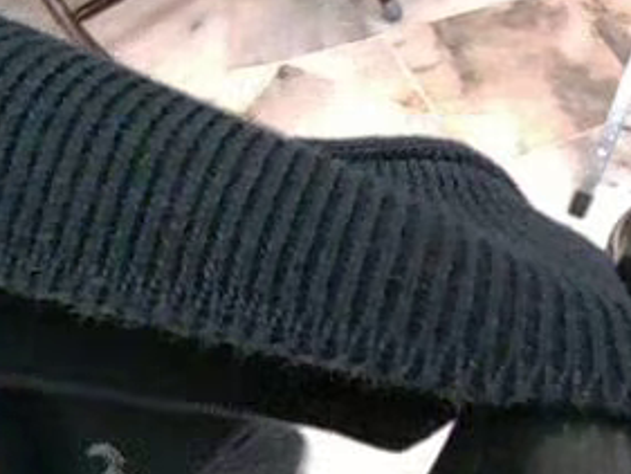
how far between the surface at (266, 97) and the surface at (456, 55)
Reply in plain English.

The vector from the surface at (266, 97) to the surface at (456, 55) has a length of 273 mm.

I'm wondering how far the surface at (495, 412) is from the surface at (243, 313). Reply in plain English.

The estimated distance from the surface at (495, 412) to the surface at (243, 313) is 19 mm.

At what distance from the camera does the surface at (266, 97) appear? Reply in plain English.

The surface at (266, 97) sits 1157 mm from the camera.

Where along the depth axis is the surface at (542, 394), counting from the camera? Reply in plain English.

The surface at (542, 394) lies at roughly 60 mm from the camera.

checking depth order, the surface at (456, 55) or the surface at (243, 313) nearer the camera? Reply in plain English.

Of the surface at (243, 313) and the surface at (456, 55), the one nearer the lens is the surface at (243, 313).

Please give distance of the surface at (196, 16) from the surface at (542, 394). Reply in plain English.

Taking depth into account, the surface at (196, 16) and the surface at (542, 394) are 1241 mm apart.

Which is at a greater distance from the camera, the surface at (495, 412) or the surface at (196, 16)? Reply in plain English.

Of the surface at (495, 412) and the surface at (196, 16), the camera is farther from the surface at (196, 16).

